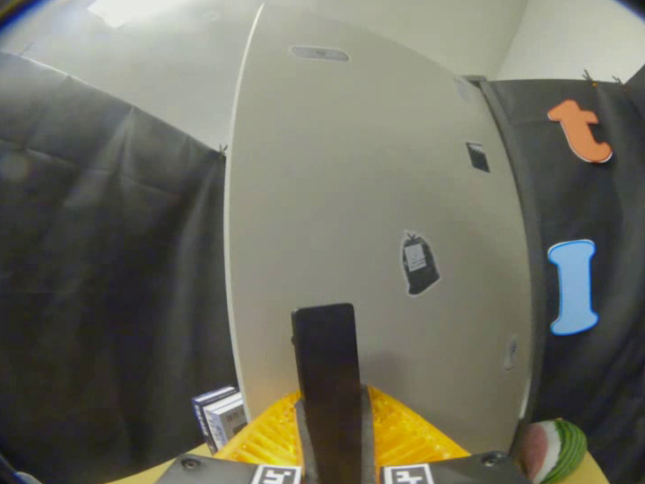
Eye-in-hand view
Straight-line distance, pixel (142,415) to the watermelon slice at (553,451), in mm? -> Just about 1071 millimeters.
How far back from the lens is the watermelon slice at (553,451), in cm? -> Somewhere near 31.6 centimeters.
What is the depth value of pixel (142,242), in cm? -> 74.0 centimeters or so.
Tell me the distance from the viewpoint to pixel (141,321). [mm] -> Close to 691 millimeters.
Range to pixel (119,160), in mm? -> Estimated at 661 millimeters.
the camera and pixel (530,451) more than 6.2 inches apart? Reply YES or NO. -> YES
